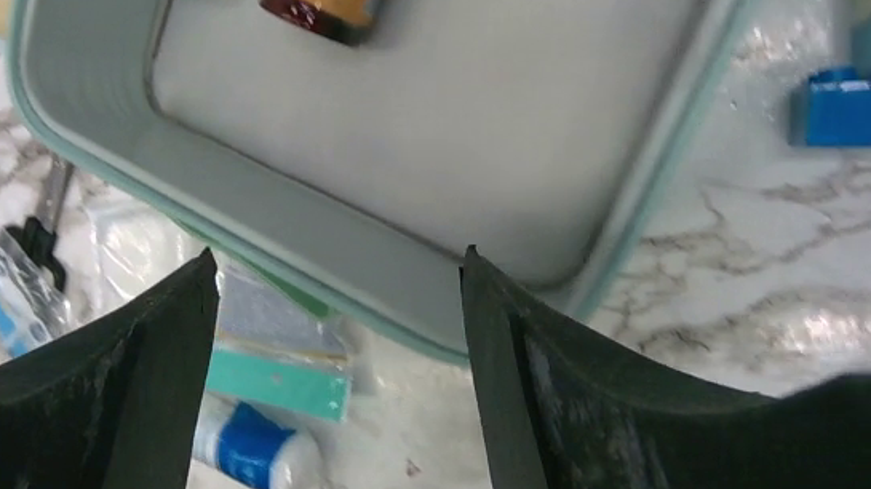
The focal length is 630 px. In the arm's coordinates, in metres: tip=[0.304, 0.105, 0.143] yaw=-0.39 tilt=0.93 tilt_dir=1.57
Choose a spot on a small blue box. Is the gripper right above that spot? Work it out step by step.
Small blue box: at (833, 107)
Going straight down, the gripper lands at: (490, 226)
Gap right in the image ≈ 0.113 m
Gap up in the image ≈ 0.041 m
Image right, in the arm's axes = (cos(yaw), sin(yaw)) = (cos(-0.39), sin(-0.39)) = (0.925, -0.380)
Image up, in the arm's axes = (-sin(yaw), cos(yaw)) = (0.380, 0.925)
Move = gap right × image right + gap up × image up = 0.113 × (0.925, -0.380) + 0.041 × (0.380, 0.925) = (0.120, -0.005) m
New position = tip + move = (0.304, 0.105) + (0.120, -0.005) = (0.424, 0.100) m
Length of the move = √(0.120² + (-0.005)²) = 0.120 m
Lined up (within 0.02 m)? 0.120 ≥ 0.02, so no
